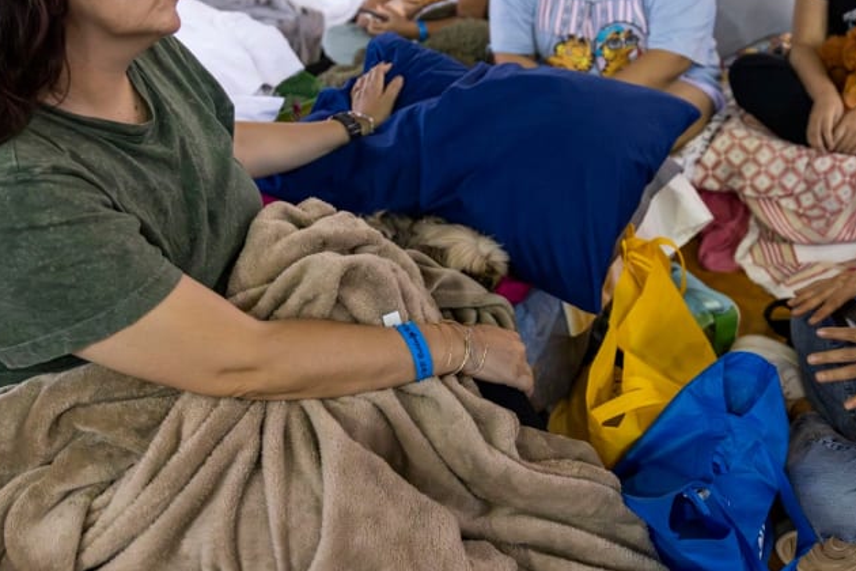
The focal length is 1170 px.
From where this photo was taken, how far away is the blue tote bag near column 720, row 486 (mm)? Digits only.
1308

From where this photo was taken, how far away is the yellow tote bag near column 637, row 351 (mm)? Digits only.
1528

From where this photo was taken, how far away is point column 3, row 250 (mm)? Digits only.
993

